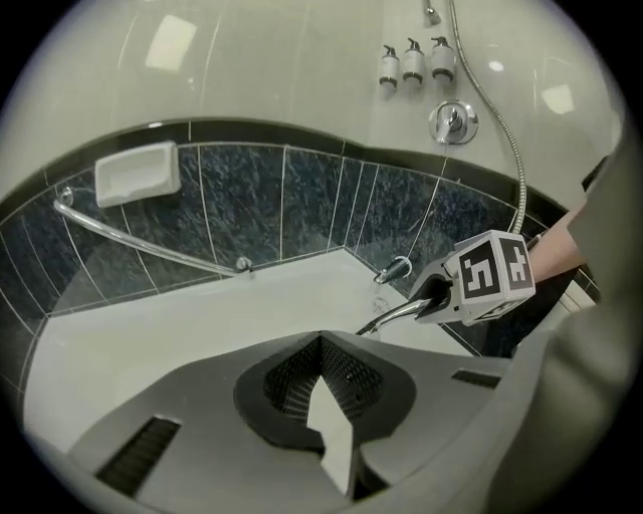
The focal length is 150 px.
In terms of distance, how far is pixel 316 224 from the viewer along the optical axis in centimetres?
60.3

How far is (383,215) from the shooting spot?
54.7cm

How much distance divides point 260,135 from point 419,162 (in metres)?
0.470

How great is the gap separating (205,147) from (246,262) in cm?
37.0

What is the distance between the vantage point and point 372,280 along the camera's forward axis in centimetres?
61.4

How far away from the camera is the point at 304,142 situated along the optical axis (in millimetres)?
400

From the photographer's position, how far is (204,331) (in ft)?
1.167

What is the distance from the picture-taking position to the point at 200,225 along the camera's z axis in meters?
0.363

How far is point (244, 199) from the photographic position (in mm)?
402

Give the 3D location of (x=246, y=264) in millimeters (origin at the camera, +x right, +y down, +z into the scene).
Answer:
(-247, 36, 497)

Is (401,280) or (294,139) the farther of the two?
(401,280)

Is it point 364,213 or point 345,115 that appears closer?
point 345,115

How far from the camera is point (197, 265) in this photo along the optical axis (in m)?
0.335

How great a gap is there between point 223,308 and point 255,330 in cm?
13.0

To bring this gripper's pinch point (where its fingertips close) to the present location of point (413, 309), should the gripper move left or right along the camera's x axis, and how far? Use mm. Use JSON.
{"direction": "right", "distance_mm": 156}

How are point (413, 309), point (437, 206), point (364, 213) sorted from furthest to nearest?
point (364, 213)
point (437, 206)
point (413, 309)

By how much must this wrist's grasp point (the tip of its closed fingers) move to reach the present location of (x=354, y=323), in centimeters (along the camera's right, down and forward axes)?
(10.9, 17.5, 35.4)

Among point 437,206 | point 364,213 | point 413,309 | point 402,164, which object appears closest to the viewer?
point 413,309

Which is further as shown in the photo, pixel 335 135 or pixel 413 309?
pixel 335 135

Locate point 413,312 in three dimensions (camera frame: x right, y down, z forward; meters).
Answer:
(0.166, 0.102, 0.230)

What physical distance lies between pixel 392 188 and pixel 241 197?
0.496 metres

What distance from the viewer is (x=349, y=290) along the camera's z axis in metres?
0.569

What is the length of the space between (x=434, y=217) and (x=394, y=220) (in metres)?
0.144

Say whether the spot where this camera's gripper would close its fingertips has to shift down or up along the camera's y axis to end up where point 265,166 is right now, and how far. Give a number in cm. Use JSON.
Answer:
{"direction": "up", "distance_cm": 30.3}

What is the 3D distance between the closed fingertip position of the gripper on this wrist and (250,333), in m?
0.393

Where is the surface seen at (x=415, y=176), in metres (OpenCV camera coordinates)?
(0.309, -0.249, 0.406)

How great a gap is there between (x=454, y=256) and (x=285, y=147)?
0.470 meters
